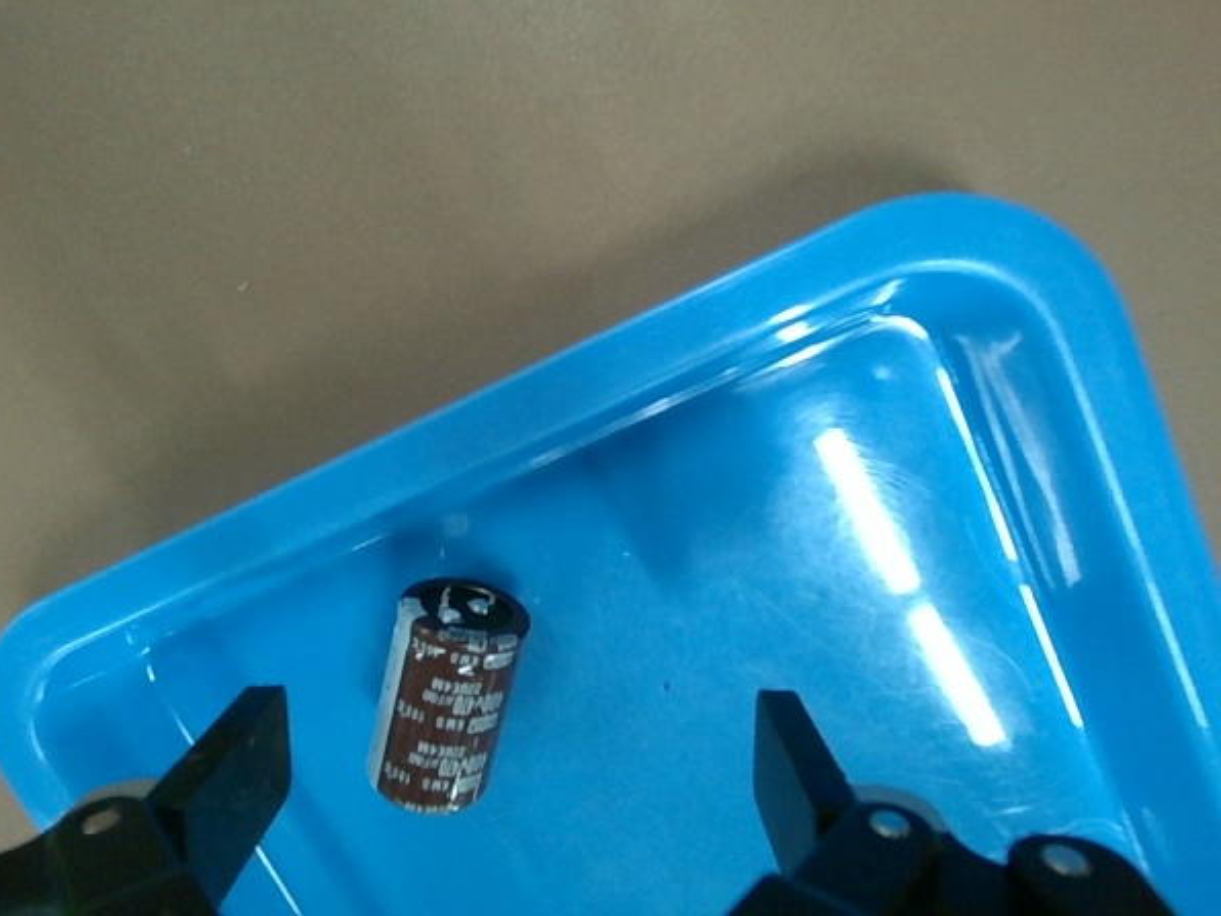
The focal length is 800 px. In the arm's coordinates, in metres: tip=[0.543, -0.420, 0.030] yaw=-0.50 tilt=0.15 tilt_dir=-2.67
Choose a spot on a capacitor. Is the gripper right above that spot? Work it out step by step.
Capacitor: at (457, 638)
Going straight down, the gripper lands at: (542, 653)
Gap right in the image ≈ -0.015 m
Gap up in the image ≈ 0.017 m
Image right, in the arm's axes = (cos(yaw), sin(yaw)) = (cos(-0.50), sin(-0.50)) = (0.878, -0.479)
Image up, in the arm's axes = (-sin(yaw), cos(yaw)) = (0.479, 0.878)
Move = gap right · image right + gap up · image up = -0.015 · (0.878, -0.479) + 0.017 · (0.479, 0.878) = (-0.005, 0.022) m
Target = tip + move = (0.543, -0.420) + (-0.005, 0.022) = (0.538, -0.398) m
Length of the move = √((-0.005)² + 0.022²) = 0.023 m
Lined up (within 0.02 m)? 0.023 ≥ 0.02, so no
